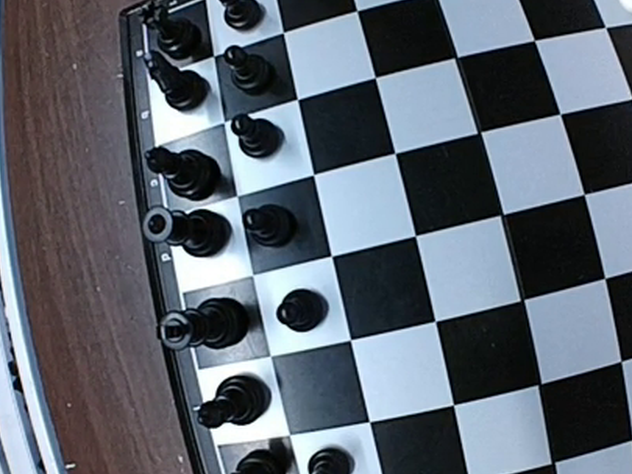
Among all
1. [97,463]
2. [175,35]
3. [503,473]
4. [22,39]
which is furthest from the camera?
[22,39]

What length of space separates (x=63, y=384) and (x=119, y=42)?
0.174m

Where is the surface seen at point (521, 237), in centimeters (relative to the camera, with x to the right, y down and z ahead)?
(7.3, 0.0, 17.9)

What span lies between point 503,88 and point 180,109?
0.426ft

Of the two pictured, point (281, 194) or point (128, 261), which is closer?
point (281, 194)

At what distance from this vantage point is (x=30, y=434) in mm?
243

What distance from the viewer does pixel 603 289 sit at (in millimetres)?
170

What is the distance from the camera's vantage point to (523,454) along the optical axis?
17.2cm

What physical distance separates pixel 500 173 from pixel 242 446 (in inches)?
5.64

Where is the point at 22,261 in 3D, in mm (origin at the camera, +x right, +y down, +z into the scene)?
(-155, 12, 251)

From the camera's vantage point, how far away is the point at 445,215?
7.33 inches

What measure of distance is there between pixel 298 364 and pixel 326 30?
5.18 inches

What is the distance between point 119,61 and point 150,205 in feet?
0.281

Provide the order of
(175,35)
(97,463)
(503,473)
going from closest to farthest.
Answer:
(503,473) < (175,35) < (97,463)

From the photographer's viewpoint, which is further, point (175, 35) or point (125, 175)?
point (125, 175)

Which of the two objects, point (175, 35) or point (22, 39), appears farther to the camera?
point (22, 39)

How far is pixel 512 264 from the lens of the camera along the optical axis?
17.9 cm

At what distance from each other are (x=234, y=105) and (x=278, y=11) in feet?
0.146

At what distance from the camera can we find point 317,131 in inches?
7.88

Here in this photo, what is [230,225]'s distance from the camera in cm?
20.5

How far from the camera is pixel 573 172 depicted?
6.95 inches

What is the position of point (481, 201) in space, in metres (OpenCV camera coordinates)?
(0.059, -0.013, 0.184)

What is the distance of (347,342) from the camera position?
0.190 m
